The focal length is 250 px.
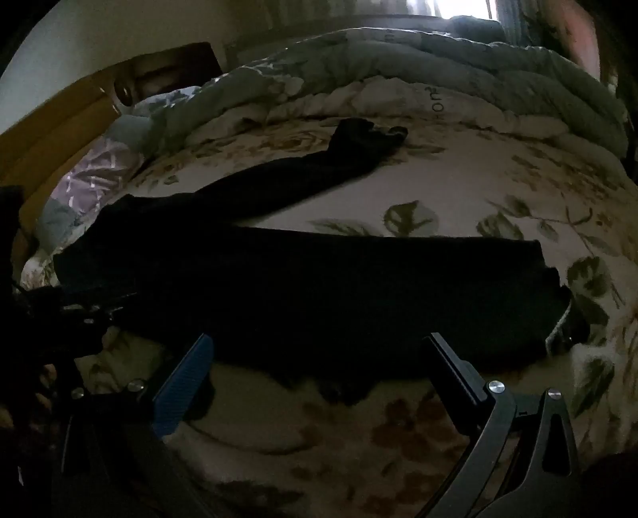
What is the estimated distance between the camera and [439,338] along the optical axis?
94 mm

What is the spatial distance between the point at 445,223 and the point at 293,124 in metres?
0.507

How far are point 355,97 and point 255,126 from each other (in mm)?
294

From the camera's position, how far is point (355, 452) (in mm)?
109

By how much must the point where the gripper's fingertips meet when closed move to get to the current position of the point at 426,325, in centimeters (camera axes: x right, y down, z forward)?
(6.8, 0.4, 1.2)

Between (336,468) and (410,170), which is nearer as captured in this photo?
(336,468)

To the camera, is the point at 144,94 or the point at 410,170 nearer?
the point at 410,170

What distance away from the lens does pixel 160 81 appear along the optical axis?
93.0cm

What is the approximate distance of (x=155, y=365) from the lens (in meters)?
0.167

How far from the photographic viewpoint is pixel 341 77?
1.740ft

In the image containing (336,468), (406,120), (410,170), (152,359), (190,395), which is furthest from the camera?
(406,120)

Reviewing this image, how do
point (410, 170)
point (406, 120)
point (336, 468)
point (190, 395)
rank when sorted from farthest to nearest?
point (406, 120), point (410, 170), point (336, 468), point (190, 395)

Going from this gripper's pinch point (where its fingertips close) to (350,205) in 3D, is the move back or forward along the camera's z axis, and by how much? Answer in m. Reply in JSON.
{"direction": "forward", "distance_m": 0.134}

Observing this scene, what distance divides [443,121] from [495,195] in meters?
0.339

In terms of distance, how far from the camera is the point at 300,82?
0.545 m

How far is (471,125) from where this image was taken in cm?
42.9

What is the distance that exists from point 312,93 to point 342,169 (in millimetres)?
431

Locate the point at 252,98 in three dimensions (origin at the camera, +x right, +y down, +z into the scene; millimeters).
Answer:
(-179, -461, 563)

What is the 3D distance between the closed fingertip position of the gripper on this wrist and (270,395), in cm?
5.8

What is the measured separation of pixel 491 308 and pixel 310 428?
5.60 inches

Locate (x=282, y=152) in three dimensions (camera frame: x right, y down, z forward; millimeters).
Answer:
(-64, -206, 428)

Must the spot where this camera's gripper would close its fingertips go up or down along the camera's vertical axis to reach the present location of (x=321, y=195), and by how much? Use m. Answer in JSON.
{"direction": "up", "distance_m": 0.117}

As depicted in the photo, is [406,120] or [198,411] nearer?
[198,411]

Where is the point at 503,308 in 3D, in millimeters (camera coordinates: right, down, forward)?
(131, 32, 134)

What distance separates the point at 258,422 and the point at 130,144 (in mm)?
926

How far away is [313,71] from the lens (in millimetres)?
534

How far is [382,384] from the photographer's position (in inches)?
4.93
